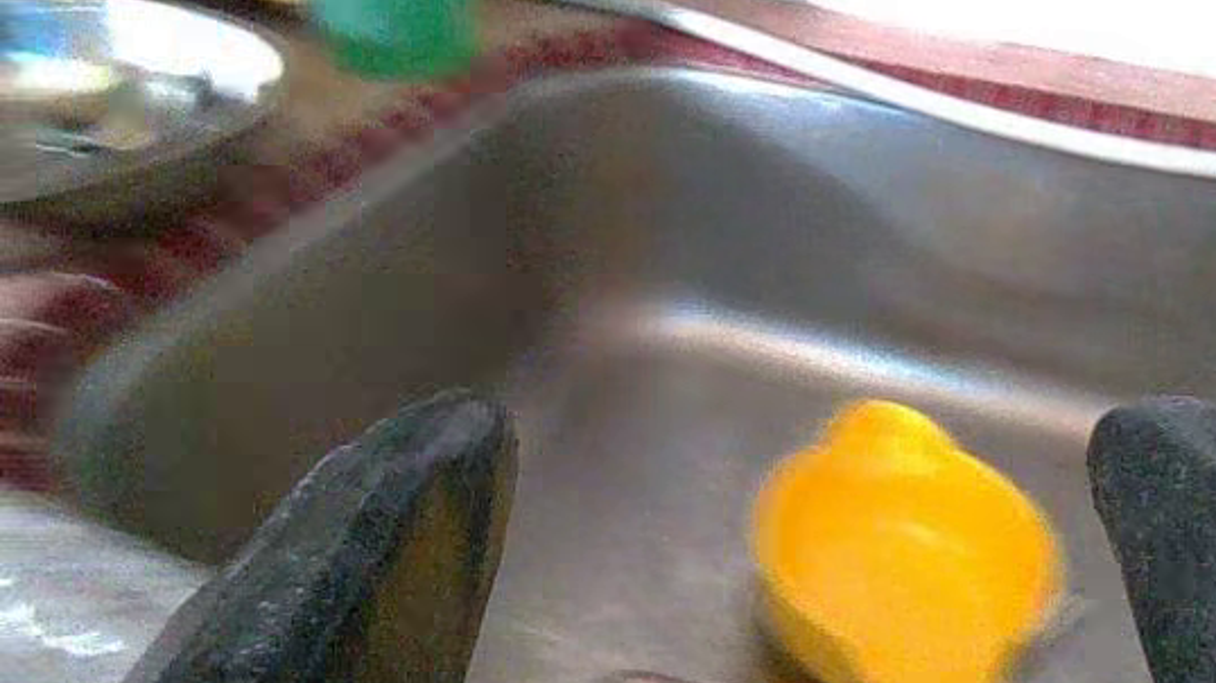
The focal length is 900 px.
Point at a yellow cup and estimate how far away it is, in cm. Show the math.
Pixel: (902, 557)
Endpoints: (772, 474), (1015, 659)
Size in the image = √((1015 − 772)² + (659 − 474)²) = 305 px
True size ≈ 10.6 cm
Distance from the camera = focal length × true size / size in the image = 900 × 10.6 / 305 = 31.3 cm
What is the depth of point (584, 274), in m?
0.443
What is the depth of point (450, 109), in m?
0.352
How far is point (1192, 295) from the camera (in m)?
0.373
